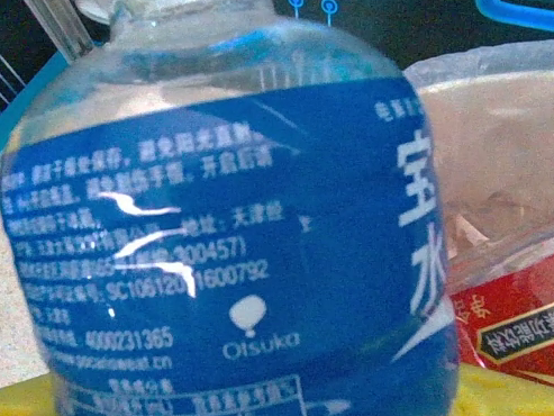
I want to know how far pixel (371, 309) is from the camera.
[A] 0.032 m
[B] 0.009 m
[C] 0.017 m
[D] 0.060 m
[D] 0.060 m
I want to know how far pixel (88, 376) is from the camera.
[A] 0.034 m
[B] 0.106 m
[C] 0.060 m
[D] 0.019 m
[C] 0.060 m
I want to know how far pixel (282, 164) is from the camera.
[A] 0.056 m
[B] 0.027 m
[A] 0.056 m
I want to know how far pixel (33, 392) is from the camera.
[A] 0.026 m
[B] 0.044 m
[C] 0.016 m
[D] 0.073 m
[D] 0.073 m
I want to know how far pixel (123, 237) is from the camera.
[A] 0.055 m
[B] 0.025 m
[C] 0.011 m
[A] 0.055 m
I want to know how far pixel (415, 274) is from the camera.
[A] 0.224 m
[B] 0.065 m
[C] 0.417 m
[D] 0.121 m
[B] 0.065 m
